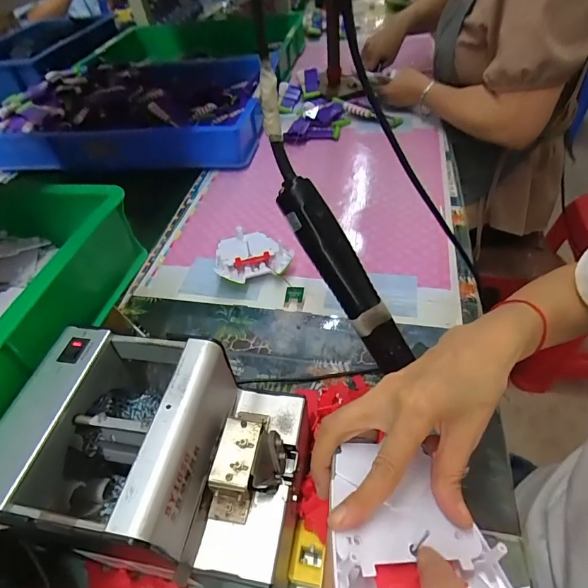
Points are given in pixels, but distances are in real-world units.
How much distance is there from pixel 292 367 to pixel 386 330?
4.60 inches

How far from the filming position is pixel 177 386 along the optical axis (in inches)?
9.85

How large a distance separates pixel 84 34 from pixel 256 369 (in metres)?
1.159

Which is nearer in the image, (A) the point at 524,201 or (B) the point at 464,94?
(B) the point at 464,94

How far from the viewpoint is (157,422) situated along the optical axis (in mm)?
233

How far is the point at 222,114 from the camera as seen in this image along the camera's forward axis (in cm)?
79.0

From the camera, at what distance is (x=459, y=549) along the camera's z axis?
0.216 metres

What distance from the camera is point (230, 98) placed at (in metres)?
0.856

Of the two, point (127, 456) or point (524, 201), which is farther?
point (524, 201)

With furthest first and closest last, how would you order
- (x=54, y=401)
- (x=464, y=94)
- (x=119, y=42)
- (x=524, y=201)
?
(x=119, y=42) → (x=524, y=201) → (x=464, y=94) → (x=54, y=401)

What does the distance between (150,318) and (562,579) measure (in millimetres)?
464

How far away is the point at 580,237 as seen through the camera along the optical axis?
3.209 ft

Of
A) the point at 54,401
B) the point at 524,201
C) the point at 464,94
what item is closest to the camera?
the point at 54,401

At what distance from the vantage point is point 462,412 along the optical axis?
0.228 meters

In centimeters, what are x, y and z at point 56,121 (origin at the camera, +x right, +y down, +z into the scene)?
(-43.3, -31.5, 72.3)

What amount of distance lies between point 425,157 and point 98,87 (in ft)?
2.166

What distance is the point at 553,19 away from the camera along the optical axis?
0.491 metres

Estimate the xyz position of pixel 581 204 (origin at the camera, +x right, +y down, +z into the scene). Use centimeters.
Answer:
(70.9, -22.1, 97.9)

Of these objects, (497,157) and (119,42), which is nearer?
(497,157)

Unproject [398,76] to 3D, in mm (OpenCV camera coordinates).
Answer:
(195, -405, 738)

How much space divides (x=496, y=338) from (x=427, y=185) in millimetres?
563

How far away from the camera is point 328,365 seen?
42.1 cm

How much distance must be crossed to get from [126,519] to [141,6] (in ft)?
4.397
